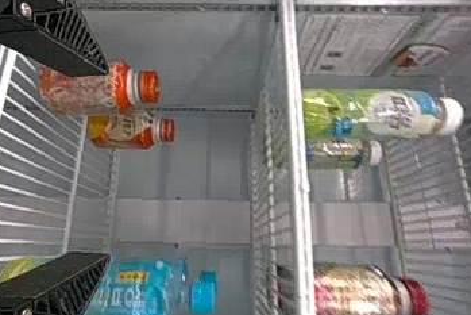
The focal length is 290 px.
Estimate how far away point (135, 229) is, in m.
0.576
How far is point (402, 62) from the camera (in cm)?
45.0
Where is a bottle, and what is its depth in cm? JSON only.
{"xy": [107, 93], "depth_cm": 32.9}
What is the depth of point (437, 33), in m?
0.391
